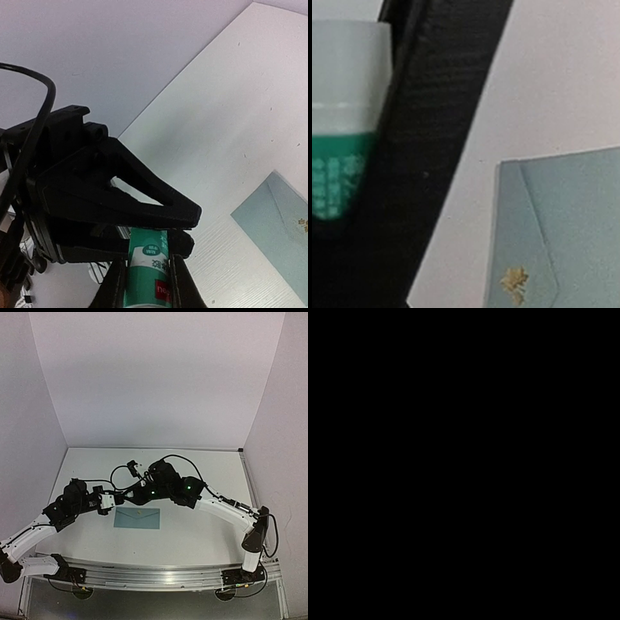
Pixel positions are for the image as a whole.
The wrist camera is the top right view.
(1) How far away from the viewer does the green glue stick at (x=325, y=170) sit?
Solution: About 2.1 inches.
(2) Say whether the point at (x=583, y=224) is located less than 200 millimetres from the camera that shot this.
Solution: no
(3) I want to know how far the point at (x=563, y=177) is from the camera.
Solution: It's about 15.4 inches away.
